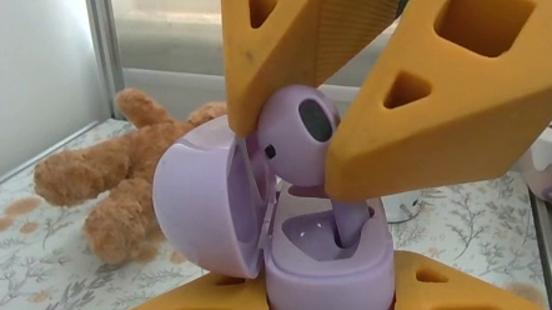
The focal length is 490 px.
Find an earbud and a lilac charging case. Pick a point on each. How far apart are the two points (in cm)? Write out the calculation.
Earbud: at (295, 133), depth: about 7.1 cm
Lilac charging case: at (329, 299), depth: about 6.7 cm
Difference across the image: about 2.3 cm
Depth difference = 7.1 - 6.7 = 0.4 cm
Distance = sqrt(difference across the image^2 + depth difference^2) = sqrt(2.3^2 + 0.4^2) = 2.3 cm
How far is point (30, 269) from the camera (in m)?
0.521
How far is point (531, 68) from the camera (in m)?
0.063
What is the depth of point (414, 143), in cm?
6.5
